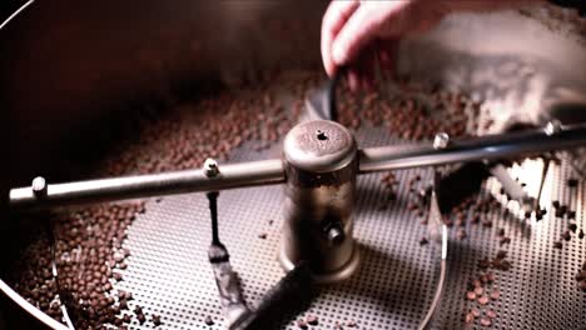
Tell me how far into the scene the central metal hub sits, measured from the camera. Tell me briefly. 107.3 cm or so.
i need the depth for the spot at (372, 1)
Answer in a sentence. I'd say 116.4 cm.
Would you say the spot at (267, 6) or the metal shaft at (150, 184) is farther from the camera? Answer in a sentence. The spot at (267, 6) lies farther out.
In this picture, how far from the camera is the spot at (251, 219)? Tell me briefly. Close to 122.4 cm.
Depth estimate for the spot at (218, 113), please. Answer in a sentence. It's roughly 133.5 cm from the lens.
